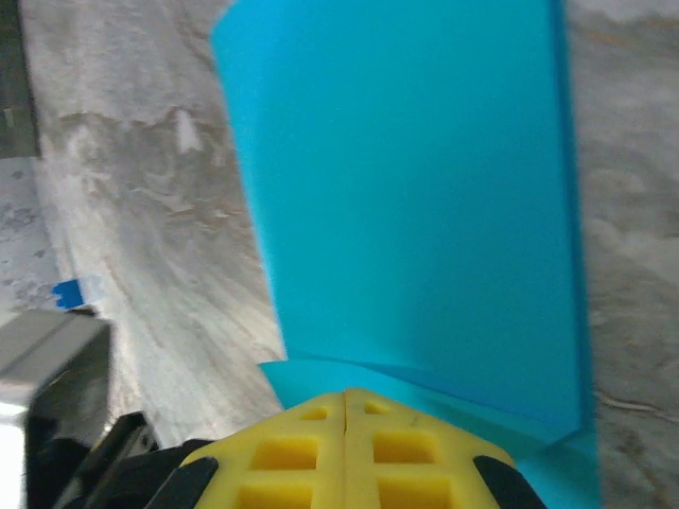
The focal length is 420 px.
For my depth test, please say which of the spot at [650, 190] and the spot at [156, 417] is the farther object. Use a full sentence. Of the spot at [650, 190] and the spot at [156, 417], the one farther from the camera is the spot at [156, 417].
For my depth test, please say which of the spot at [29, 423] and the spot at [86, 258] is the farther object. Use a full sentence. Of the spot at [29, 423] and the spot at [86, 258], the one farther from the camera is the spot at [86, 258].
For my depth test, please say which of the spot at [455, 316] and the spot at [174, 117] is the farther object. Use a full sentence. Of the spot at [455, 316] and the spot at [174, 117], the one farther from the camera is the spot at [174, 117].
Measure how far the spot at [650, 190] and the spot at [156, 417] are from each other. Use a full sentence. The vector from the spot at [650, 190] to the spot at [156, 417] has a length of 382 mm.
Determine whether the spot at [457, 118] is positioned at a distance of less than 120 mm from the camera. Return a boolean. True
